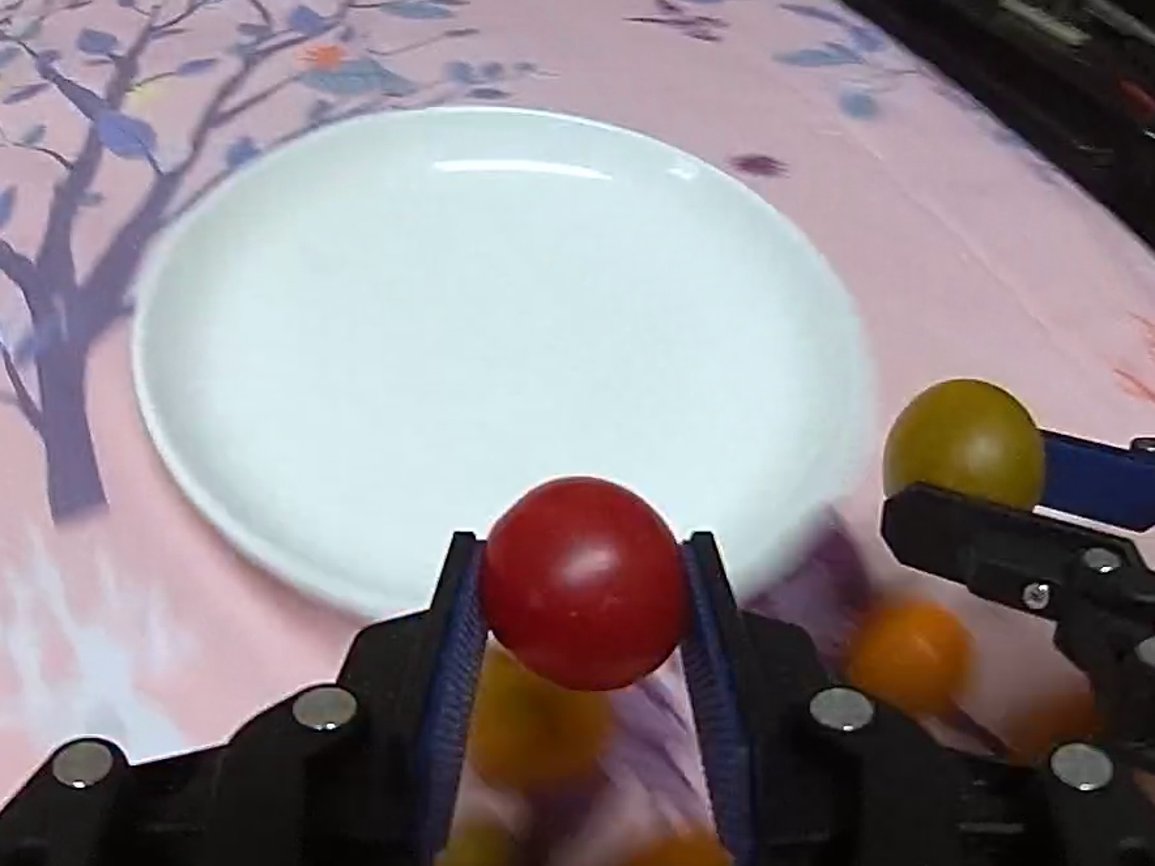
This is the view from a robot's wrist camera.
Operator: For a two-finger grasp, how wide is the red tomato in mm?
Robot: About 33mm
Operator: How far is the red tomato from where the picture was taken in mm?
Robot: About 114mm
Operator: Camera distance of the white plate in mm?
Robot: About 299mm
